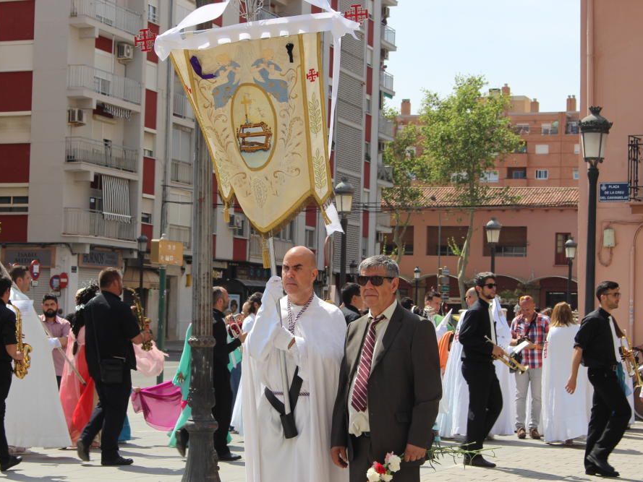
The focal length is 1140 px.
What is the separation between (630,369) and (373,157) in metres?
50.9

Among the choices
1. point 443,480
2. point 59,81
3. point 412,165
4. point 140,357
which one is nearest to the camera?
point 443,480

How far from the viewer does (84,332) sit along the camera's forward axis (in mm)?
11870

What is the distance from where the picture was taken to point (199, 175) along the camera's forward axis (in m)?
9.38

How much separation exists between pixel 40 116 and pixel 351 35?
3427 cm

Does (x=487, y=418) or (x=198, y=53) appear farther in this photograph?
(x=487, y=418)

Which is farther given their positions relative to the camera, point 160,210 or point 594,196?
point 160,210

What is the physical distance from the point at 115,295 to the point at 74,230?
101 ft

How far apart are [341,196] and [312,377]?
51.8 feet

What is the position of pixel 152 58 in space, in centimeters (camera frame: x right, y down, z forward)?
(-681, -740, 4604)

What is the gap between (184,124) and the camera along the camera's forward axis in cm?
4786

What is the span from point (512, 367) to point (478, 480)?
7.98 feet

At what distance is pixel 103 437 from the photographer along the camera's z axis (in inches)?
448

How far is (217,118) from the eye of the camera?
8.89 m

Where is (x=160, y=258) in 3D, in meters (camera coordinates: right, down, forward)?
(-5.77, 0.62, 40.73)

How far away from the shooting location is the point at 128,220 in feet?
145

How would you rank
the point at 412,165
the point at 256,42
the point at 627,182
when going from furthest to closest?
the point at 412,165 > the point at 627,182 > the point at 256,42

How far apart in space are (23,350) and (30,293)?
30.8 m

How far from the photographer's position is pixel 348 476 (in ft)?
23.2

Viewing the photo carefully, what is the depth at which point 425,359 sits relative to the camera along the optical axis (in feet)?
21.2

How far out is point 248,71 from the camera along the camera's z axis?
28.6ft

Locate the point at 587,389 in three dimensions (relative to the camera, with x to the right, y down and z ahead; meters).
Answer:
(3.63, 2.03, 15.59)
